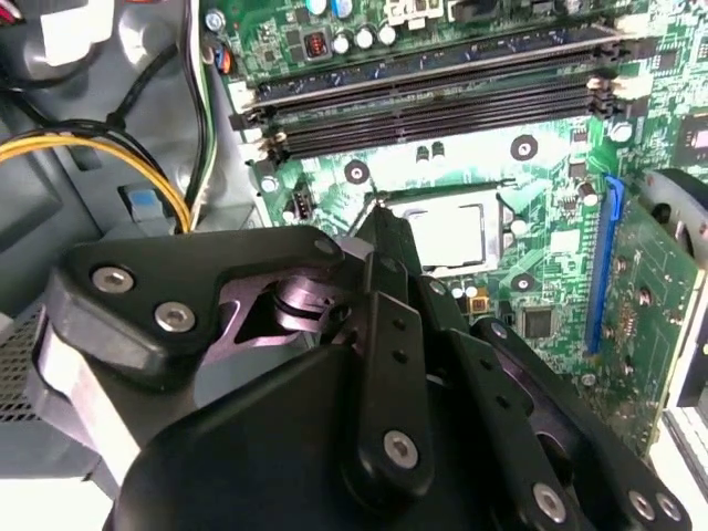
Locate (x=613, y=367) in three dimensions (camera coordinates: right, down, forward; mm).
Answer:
(129, 52, 215)

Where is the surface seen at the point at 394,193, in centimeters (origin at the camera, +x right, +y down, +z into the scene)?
(2.0, -3.4, 21.1)

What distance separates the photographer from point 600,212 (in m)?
0.203

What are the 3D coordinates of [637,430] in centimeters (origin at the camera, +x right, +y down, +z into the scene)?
(12.9, 7.6, 19.6)

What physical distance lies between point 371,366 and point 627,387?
7.04 inches

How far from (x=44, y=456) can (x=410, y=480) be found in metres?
0.112

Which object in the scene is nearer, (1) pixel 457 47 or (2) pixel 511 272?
(1) pixel 457 47

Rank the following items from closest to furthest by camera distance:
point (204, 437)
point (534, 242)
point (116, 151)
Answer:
1. point (204, 437)
2. point (116, 151)
3. point (534, 242)

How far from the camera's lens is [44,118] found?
0.712 ft

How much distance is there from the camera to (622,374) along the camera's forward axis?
0.669 feet

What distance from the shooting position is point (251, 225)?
22.6cm

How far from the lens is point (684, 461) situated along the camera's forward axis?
228 mm

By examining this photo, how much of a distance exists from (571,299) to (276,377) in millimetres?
207

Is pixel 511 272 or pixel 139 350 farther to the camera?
pixel 511 272

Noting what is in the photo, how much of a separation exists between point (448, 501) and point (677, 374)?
145 mm

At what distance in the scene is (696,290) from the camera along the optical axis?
0.140 m

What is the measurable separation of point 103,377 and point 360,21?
15.1 cm

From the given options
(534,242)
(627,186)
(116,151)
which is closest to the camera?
(116,151)

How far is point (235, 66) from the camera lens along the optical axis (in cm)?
18.2

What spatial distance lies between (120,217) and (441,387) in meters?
0.223

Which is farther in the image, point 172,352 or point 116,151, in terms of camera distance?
point 116,151

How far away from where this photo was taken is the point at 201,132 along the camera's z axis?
0.197 meters

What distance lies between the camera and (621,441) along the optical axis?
94 millimetres
